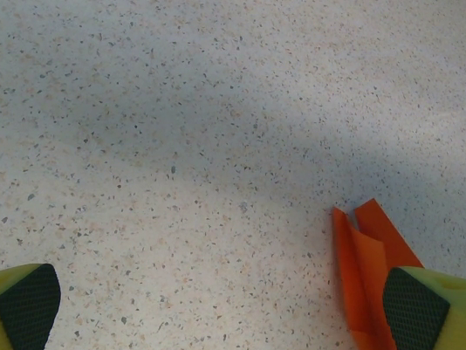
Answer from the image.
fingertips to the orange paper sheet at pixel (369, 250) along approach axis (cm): 16
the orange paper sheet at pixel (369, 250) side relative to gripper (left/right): right
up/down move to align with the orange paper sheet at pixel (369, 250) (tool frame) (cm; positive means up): -13
